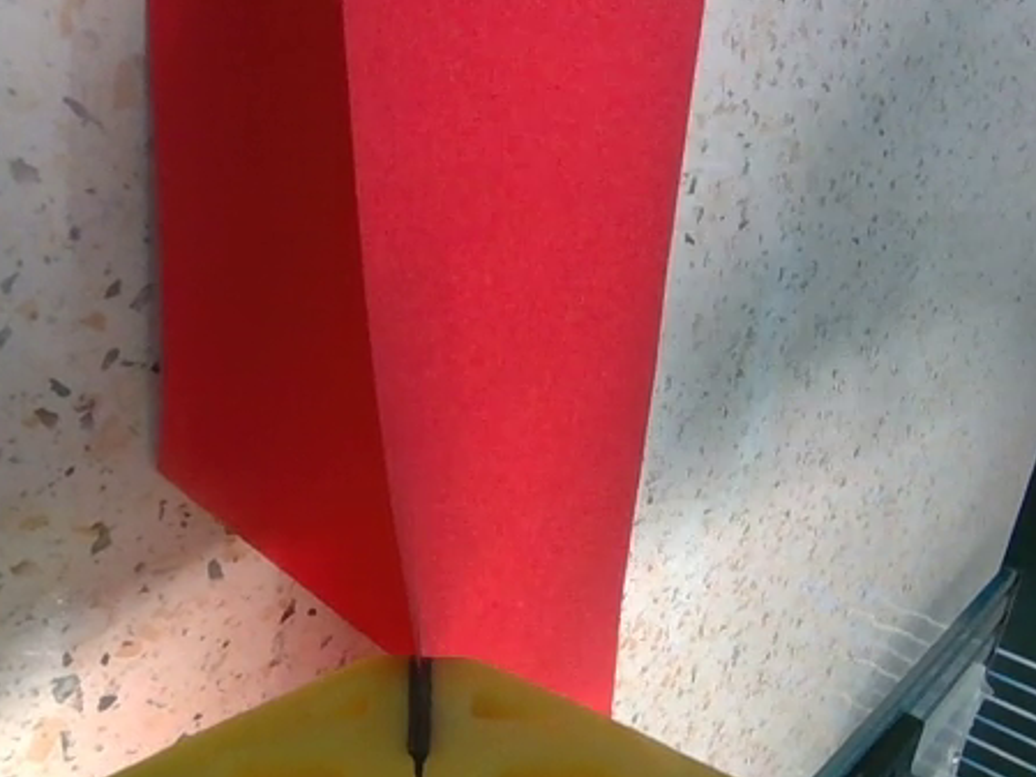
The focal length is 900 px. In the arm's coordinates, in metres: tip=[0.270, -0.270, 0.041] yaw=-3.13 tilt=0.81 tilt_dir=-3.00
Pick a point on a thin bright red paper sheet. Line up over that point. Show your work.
Thin bright red paper sheet: pixel (333, 298)
Where the gripper would land: (242, 583)
Offset right in the picture ≈ 0.001 m
Offset up in the picture ≈ 0.041 m
Picture right, in the arm's axes = (cos(yaw), sin(yaw)) = (cos(-3.13), sin(-3.13)) = (-1.000, -0.012)
Picture up, in the arm's axes = (-sin(yaw), cos(yaw)) = (0.012, -1.000)
Move = offset right × picture right + offset up × picture up = 0.001 × (-1.000, -0.012) + 0.041 × (0.012, -1.000) = (-0.001, -0.041) m
Goal = tip + move = (0.270, -0.270) + (-0.001, -0.041) = (0.269, -0.311) m
Distance to move = √((-0.001)² + (-0.041)²) = 0.041 m
Lined up to begin with (within 0.02 m)? 0.041 ≥ 0.02, so no
